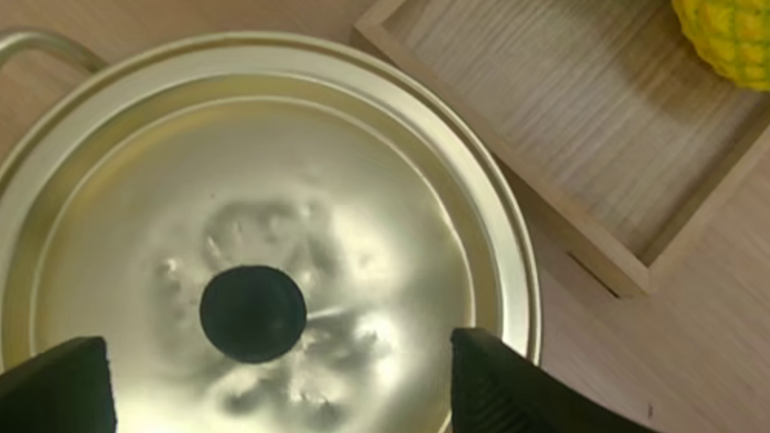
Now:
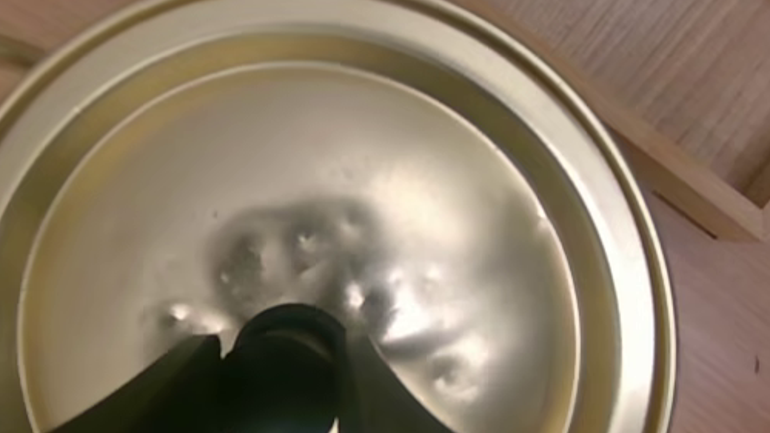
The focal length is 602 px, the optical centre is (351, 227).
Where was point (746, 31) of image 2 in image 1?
[641, 134]
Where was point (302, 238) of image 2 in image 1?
[276, 220]
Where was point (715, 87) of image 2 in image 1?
[617, 173]
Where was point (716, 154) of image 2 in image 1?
[618, 225]
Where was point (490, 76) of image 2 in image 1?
[433, 119]
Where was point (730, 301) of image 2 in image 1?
[628, 352]
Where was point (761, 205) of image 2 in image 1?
[648, 265]
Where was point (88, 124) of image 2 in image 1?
[130, 116]
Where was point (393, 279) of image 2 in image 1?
[346, 265]
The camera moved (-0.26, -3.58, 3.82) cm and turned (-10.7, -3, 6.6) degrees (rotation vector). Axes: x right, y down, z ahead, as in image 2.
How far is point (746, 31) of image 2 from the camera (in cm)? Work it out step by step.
Match in image 1: (641, 134)
Lens distortion: small
With the camera's turn undone = (641, 134) rotated by (10.7, 3, -6.6) degrees = (678, -28)
Disparity in x = 678 − 746 = -68 px
Pixels from centre = 678 − 351 = 327 px
Depth = (focal length × move right − pixels from centre × move ahead) ÷ disparity = (602 × (-0.26) − 327 × 3.82) ÷ (-68) = (-156.52 − 1249.14) ÷ (-68) = -1405.66 ÷ (-68) = 20.7 cm
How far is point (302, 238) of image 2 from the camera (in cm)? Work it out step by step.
Match in image 1: (276, 220)
Lens distortion: small
With the camera's turn undone = (276, 220) rotated by (10.7, 3, -6.6) degrees = (300, 114)
Disparity in y = 114 − 238 = -124 px
Pixels from centre = 114 − 227 = -113 px
Depth = (focal length × move down − pixels from centre × move ahead) ÷ disparity = (602 × (-3.58) − (-113) × 3.82) ÷ (-124) = (-2155.16 − (-431.66)) ÷ (-124) = -1723.5 ÷ (-124) = 13.9 cm
